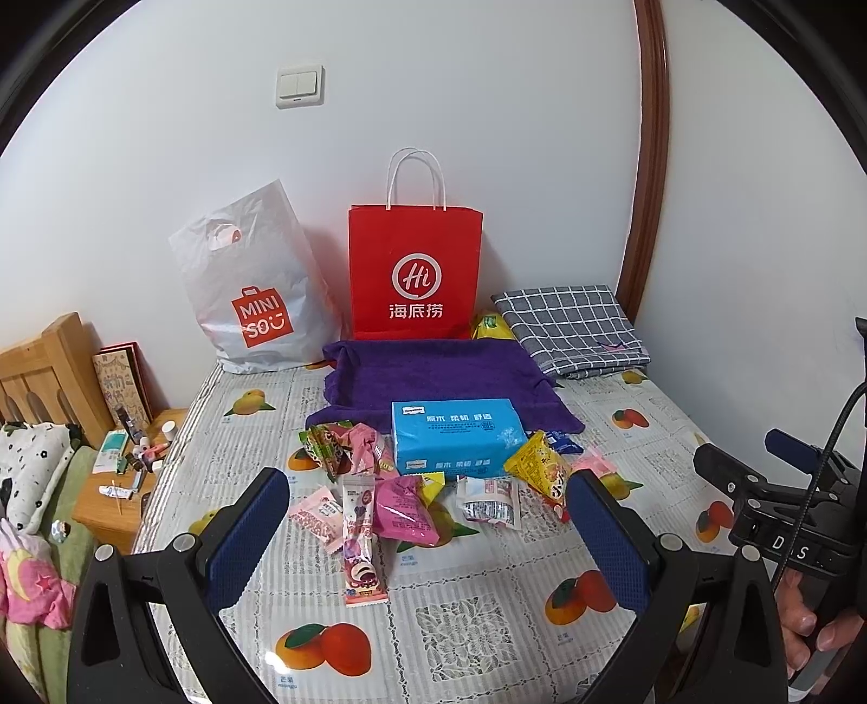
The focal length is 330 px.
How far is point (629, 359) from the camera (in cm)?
63.2
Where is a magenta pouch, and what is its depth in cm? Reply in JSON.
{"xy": [405, 507], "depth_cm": 28.8}
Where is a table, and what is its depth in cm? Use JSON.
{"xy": [477, 612], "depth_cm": 24.8}
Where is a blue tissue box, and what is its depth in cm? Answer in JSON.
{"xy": [453, 436], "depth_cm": 36.9}
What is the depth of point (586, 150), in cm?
56.6
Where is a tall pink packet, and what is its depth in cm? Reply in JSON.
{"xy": [361, 534], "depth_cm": 26.6}
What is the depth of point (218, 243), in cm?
39.8
